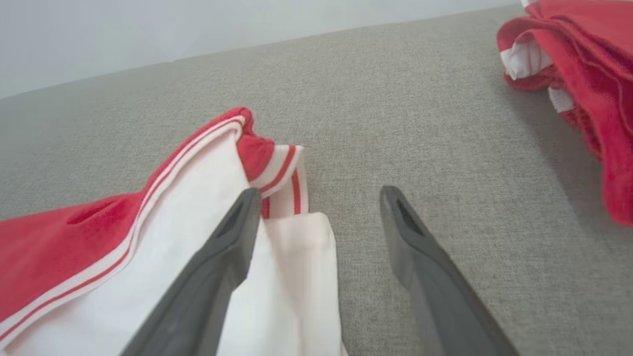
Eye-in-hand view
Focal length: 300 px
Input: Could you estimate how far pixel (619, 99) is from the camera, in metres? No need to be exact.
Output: 0.10 metres
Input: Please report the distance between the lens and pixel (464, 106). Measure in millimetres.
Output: 181 millimetres
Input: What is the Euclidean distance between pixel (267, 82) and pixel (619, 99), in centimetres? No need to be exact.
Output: 22 centimetres
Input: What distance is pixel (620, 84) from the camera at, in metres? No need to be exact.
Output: 0.10 metres
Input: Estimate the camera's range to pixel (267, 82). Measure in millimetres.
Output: 247 millimetres
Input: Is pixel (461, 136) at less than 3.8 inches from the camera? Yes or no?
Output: no
